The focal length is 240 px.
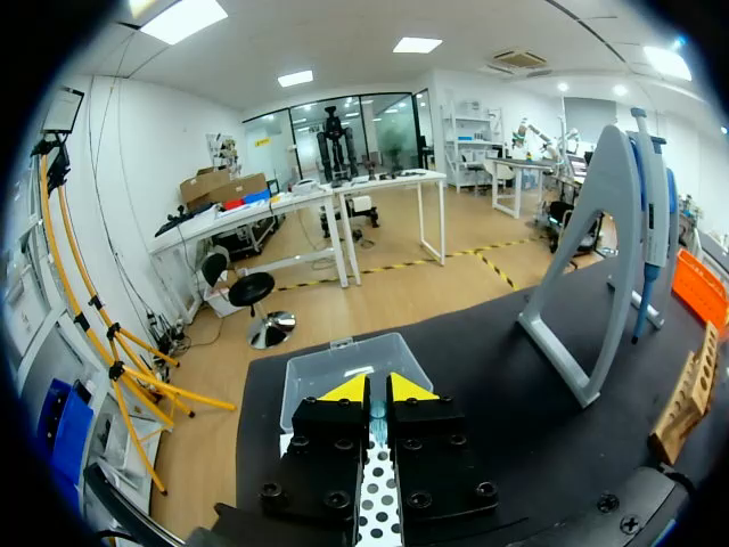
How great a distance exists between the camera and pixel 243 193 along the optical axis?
2275 millimetres

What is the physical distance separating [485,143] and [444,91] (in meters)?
1.264

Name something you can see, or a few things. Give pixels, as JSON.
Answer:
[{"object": "clear plastic box", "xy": [341, 365]}]

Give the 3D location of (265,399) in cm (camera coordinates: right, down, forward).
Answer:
(-13.6, 13.9, 25.1)

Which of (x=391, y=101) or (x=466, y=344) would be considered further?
(x=391, y=101)

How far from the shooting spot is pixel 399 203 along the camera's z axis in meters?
3.684

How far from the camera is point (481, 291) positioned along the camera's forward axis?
1.610 metres

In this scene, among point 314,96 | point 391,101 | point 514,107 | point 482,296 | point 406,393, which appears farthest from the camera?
point 391,101

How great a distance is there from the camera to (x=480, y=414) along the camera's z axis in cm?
20.7

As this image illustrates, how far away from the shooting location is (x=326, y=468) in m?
0.057

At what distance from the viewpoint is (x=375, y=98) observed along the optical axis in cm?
431.7

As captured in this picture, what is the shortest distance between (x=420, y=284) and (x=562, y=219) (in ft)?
3.598

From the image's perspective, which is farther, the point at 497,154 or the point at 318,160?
the point at 318,160

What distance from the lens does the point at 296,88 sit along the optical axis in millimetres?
3527

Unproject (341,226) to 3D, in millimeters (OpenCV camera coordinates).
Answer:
(-468, -777, 3080)

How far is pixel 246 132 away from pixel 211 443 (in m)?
5.751

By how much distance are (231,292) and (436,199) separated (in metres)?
3.314

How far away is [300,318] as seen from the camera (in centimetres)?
161.6
